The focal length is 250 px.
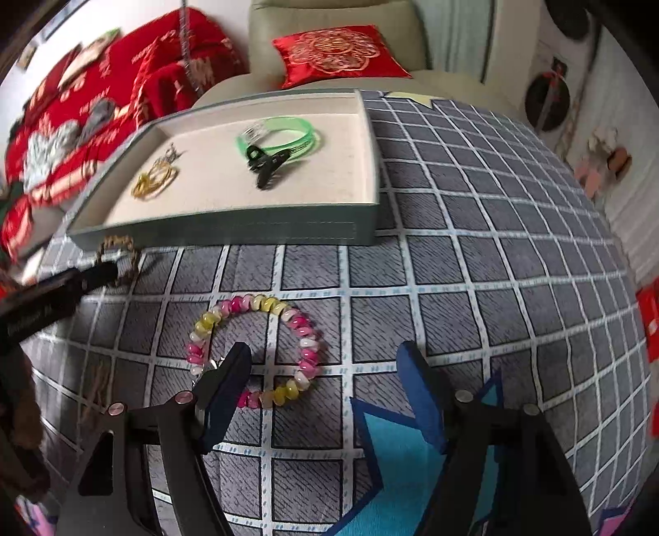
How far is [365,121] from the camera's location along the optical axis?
0.190 metres

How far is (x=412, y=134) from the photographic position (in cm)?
23.3

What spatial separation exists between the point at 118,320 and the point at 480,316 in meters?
0.245

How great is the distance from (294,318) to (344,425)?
61mm

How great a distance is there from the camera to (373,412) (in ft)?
0.361

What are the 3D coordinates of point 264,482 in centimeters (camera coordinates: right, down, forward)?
(-2.9, 9.9, 9.3)

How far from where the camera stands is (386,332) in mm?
129

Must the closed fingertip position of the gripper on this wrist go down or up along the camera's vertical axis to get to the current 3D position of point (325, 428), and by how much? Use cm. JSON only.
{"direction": "down", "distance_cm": 3.4}

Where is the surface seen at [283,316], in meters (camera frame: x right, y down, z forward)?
(-0.021, 0.018, 0.133)

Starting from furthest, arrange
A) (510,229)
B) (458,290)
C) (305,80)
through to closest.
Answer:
(305,80) → (510,229) → (458,290)

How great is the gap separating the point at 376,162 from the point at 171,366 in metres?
0.184

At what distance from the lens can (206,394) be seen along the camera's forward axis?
7.5cm

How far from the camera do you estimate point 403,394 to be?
0.371 feet

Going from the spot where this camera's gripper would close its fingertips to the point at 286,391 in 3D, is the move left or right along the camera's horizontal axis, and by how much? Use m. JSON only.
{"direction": "left", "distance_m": 0.018}

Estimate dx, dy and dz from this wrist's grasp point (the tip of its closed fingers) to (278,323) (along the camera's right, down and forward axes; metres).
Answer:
(-0.025, -0.013, 0.007)

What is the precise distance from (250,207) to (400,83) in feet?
2.387

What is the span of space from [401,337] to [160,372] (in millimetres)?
141

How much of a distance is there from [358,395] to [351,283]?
0.063 m

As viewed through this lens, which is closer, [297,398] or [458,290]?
[297,398]

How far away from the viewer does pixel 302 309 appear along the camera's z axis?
0.139m

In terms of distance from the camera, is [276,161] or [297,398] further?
[276,161]

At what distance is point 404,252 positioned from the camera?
0.505 feet

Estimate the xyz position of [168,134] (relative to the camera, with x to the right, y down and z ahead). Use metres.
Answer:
(-0.224, -0.213, 0.271)

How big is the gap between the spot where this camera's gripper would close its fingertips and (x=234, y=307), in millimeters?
56

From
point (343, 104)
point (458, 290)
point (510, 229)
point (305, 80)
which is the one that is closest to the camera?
point (458, 290)

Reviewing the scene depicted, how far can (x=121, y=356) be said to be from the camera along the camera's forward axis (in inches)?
5.00

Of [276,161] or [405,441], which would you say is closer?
[405,441]
